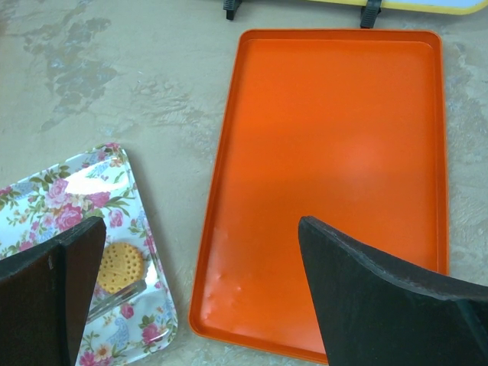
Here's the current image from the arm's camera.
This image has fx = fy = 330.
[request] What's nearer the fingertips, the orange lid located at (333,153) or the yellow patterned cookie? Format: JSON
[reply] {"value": "yellow patterned cookie"}
